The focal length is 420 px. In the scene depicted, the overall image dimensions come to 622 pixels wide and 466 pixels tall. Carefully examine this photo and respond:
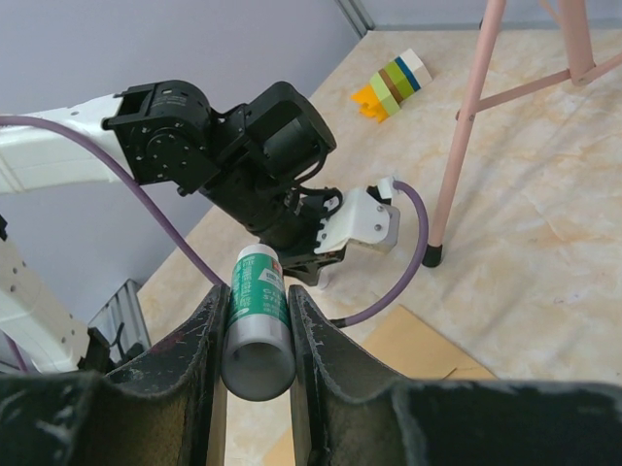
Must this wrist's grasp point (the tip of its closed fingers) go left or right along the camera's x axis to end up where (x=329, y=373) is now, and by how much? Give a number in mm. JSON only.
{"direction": "right", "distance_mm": 21}

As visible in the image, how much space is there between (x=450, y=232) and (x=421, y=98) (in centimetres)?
25.4

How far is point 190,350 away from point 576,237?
0.398 m

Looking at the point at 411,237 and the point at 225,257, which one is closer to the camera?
the point at 411,237

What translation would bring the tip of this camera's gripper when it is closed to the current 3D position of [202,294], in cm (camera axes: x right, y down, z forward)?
(-16.1, 8.0, 52.9)

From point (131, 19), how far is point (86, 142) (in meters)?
0.506

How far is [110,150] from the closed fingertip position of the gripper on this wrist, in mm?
230

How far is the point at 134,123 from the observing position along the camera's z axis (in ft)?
0.979

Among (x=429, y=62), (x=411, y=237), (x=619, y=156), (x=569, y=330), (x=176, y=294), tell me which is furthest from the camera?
(x=176, y=294)

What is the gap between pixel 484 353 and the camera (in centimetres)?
37.5

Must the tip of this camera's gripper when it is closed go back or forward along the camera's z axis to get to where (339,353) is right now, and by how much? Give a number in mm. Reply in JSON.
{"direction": "back", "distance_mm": 62}

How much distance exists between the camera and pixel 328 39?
0.881 metres

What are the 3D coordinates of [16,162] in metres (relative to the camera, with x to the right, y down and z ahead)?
(-0.238, -0.057, 0.317)

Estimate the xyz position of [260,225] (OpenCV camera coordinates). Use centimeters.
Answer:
(-4.7, -0.7, 38.8)

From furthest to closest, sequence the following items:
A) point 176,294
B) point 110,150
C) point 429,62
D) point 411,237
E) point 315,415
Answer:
point 176,294
point 429,62
point 411,237
point 110,150
point 315,415

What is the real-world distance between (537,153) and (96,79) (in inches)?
26.71

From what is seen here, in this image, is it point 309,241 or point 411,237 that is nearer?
point 309,241

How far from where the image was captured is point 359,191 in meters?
0.375

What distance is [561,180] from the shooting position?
1.398ft

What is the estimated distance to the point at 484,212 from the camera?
45.6 cm

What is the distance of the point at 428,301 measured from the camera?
1.422 feet

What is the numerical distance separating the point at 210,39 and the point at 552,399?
2.782 ft

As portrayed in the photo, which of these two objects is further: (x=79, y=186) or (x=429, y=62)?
(x=79, y=186)

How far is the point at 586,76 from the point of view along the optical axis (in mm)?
427

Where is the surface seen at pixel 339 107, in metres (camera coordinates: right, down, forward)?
(0.049, -0.222, 0.752)

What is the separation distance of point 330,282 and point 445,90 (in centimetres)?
31.7

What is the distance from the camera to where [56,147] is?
310 mm
